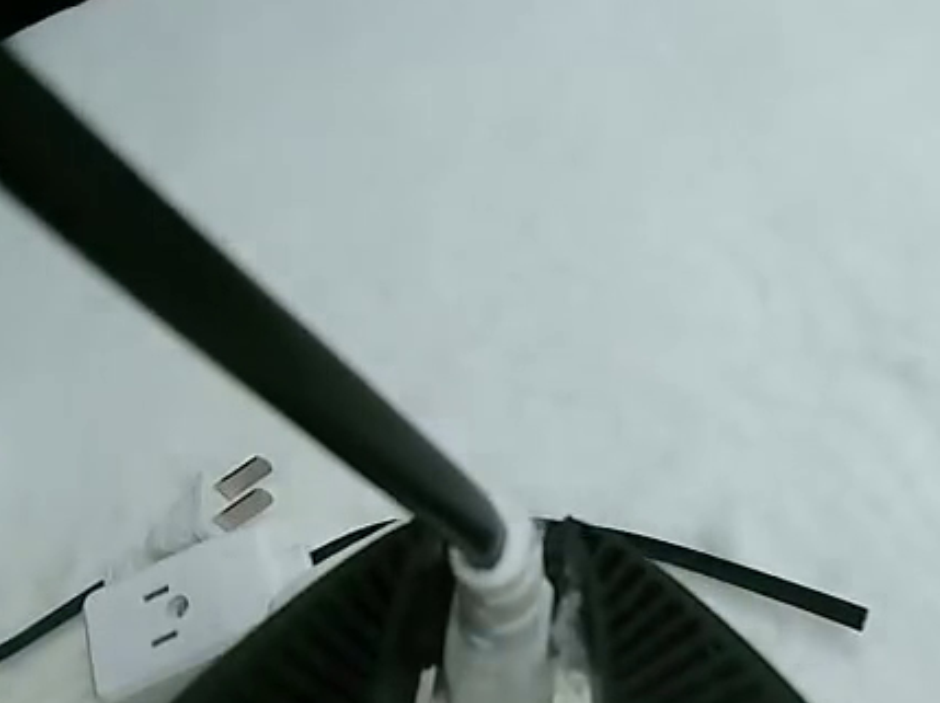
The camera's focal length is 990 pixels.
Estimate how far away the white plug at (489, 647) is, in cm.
12.2
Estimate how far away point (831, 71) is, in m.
0.269
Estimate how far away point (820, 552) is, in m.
0.210
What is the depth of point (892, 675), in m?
0.195
